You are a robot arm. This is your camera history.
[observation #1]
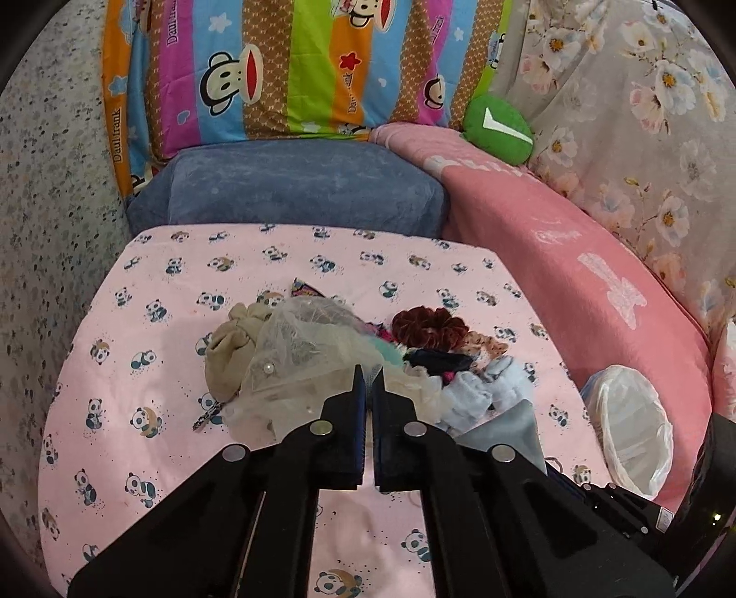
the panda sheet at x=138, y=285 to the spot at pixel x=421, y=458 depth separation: 218 mm
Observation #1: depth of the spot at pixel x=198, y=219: 449 mm
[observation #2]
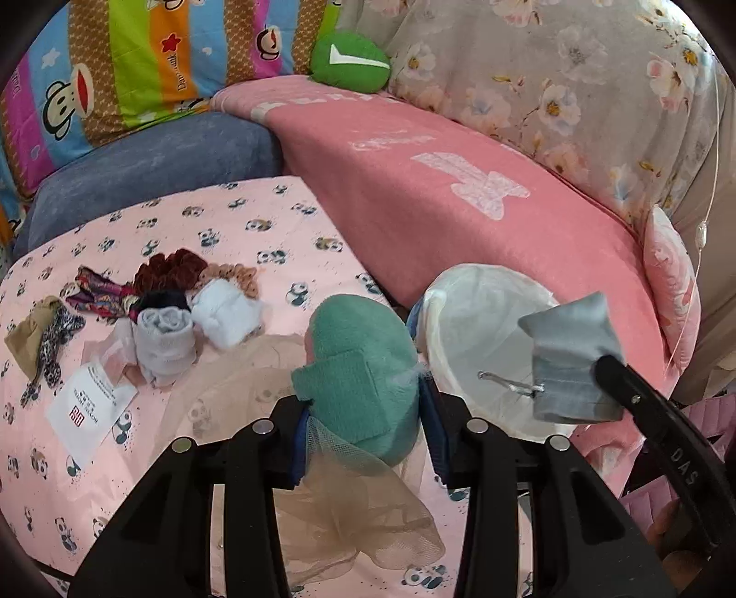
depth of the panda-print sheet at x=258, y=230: 347 mm
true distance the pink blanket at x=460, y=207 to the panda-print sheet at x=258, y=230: 311 mm
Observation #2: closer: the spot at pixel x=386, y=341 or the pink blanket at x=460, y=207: the spot at pixel x=386, y=341
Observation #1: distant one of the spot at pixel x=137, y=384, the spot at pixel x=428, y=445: the spot at pixel x=137, y=384
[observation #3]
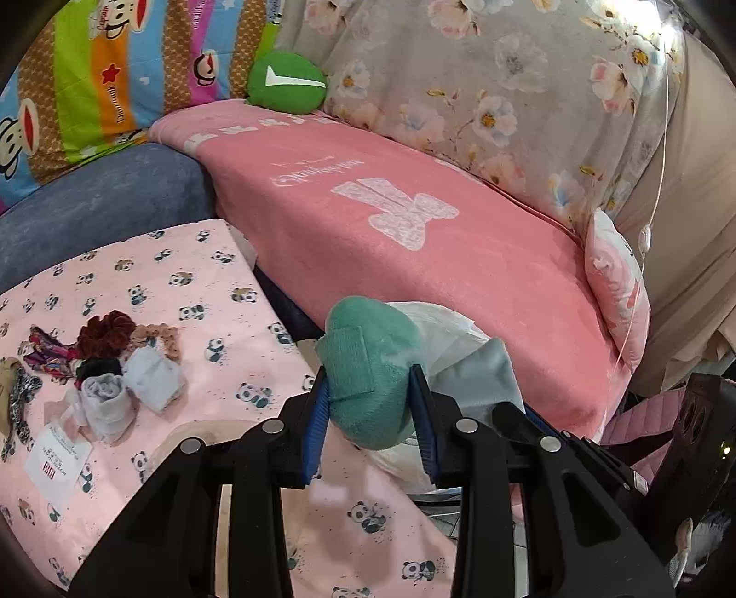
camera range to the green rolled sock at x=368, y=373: 115 mm
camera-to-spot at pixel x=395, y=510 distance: 219 mm
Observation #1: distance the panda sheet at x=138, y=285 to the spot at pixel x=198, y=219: 207 mm
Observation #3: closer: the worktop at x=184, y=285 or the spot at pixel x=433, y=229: the worktop at x=184, y=285
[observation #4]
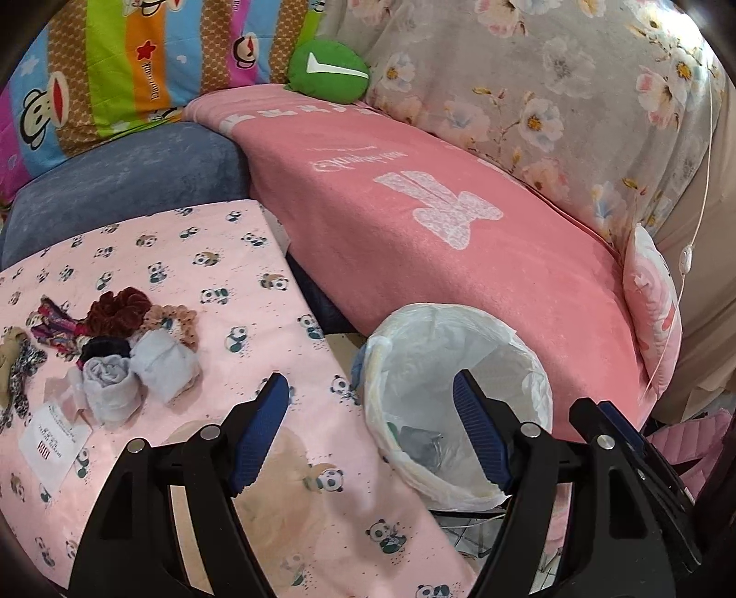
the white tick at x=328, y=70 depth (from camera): 872 mm
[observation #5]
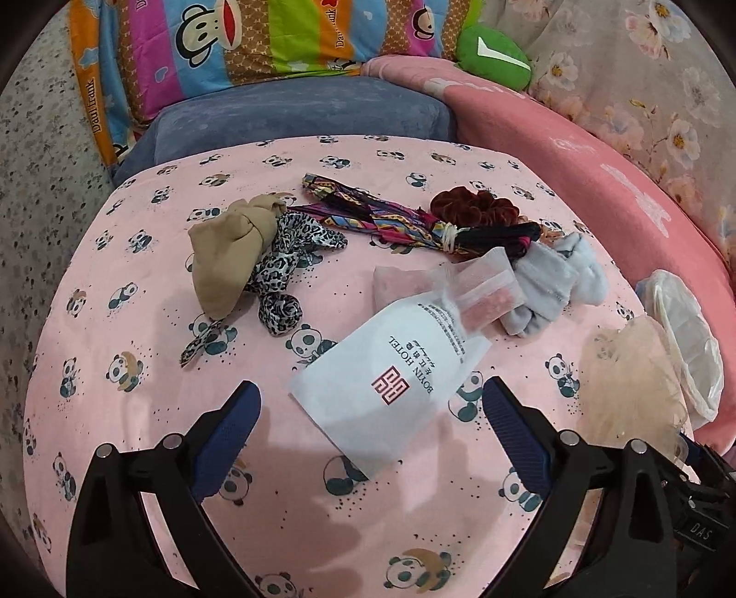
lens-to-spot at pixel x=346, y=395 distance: 138 mm
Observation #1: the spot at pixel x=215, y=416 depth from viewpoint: 212 mm
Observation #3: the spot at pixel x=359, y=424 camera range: 112 mm
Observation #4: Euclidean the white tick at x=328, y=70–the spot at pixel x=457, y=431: 1284 mm
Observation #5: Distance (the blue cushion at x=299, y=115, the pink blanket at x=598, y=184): 591 mm
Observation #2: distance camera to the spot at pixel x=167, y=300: 203 mm
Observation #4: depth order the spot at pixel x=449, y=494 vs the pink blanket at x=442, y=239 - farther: the pink blanket at x=442, y=239
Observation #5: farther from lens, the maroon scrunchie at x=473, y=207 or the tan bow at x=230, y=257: the maroon scrunchie
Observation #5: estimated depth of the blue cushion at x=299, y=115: 447 mm
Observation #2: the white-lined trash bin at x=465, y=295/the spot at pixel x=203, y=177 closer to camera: the white-lined trash bin at x=465, y=295
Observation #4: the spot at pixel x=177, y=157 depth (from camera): 522 mm
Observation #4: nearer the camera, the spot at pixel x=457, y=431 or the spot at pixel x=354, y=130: the spot at pixel x=457, y=431
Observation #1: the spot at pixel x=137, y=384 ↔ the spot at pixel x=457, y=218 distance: 796 mm
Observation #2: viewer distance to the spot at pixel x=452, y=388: 242 mm
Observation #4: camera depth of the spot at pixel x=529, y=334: 360 mm
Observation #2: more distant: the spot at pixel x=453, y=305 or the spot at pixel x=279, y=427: the spot at pixel x=453, y=305
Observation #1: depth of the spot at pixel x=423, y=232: 805 mm
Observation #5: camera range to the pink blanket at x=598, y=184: 375 mm
